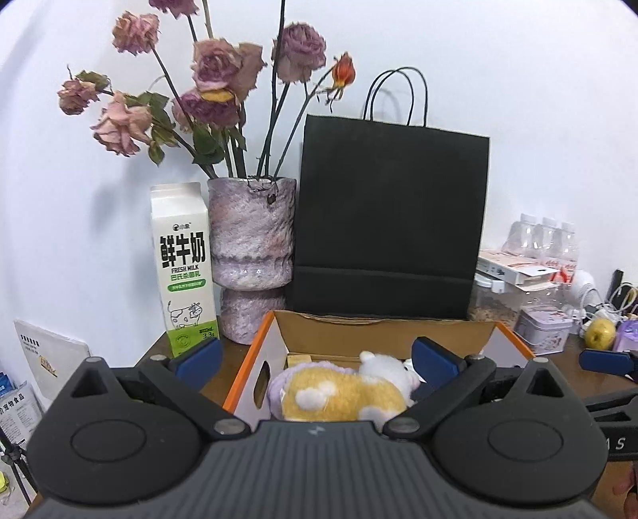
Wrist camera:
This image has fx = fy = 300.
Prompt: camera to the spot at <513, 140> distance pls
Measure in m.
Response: about 0.429m

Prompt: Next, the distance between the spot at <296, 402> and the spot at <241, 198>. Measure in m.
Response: about 0.248m

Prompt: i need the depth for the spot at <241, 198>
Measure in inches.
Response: about 13.9in

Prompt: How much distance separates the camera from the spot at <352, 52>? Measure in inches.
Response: about 15.8in

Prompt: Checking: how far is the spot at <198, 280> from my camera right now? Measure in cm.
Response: about 36.3cm

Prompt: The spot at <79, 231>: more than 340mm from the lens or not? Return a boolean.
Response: true

